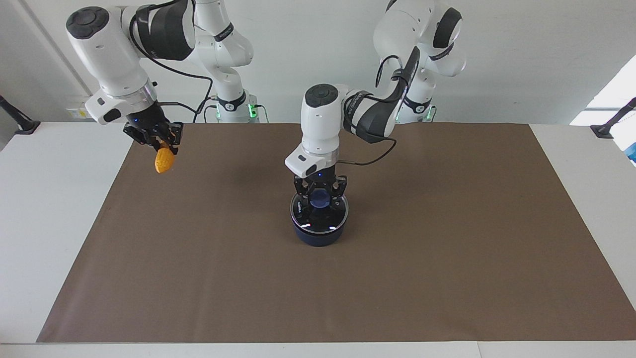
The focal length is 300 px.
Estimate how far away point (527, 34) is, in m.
1.614
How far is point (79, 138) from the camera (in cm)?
117.6
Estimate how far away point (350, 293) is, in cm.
84.8
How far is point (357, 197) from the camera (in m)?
1.040
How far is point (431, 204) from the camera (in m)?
1.020
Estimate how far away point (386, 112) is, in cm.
63.5
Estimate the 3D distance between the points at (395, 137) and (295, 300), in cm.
72.2
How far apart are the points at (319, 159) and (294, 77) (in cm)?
127.2
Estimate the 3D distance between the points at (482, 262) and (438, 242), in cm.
13.0
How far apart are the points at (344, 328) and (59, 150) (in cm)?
119.8
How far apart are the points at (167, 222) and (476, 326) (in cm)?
94.8
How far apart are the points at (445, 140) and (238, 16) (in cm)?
115.8
